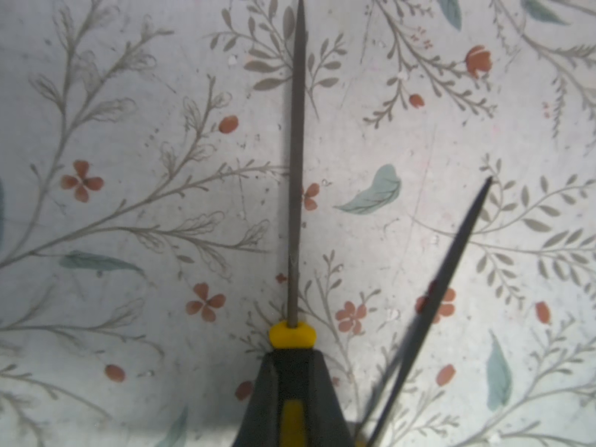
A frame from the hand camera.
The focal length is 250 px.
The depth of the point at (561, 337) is 11.1 centimetres.
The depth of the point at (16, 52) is 8.8 centimetres.
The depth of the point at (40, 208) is 9.0 centimetres.
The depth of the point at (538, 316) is 11.0 centimetres.
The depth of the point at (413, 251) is 10.4 centimetres.
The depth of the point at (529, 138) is 10.8 centimetres.
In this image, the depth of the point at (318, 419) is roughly 6.5 centimetres.
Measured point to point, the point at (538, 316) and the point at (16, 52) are 22.7 centimetres apart.
